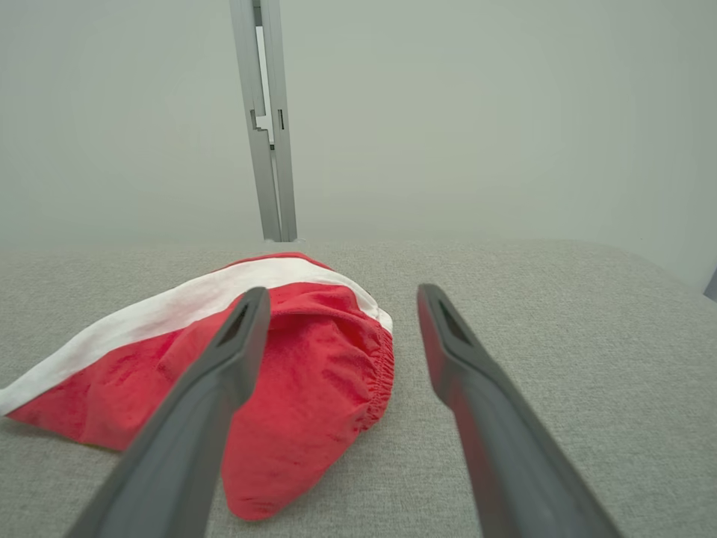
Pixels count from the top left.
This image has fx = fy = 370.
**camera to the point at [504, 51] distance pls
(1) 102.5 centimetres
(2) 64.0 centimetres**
2

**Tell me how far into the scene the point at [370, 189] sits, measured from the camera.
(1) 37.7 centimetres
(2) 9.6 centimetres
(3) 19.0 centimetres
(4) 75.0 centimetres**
4

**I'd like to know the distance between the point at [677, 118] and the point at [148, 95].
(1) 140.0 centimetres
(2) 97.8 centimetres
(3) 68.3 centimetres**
2

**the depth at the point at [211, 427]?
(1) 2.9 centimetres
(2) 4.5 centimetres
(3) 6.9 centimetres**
3

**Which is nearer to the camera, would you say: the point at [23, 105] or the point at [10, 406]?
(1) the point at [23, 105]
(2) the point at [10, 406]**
2

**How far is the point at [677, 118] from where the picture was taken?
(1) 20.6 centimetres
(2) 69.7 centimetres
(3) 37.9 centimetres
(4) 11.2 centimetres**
2

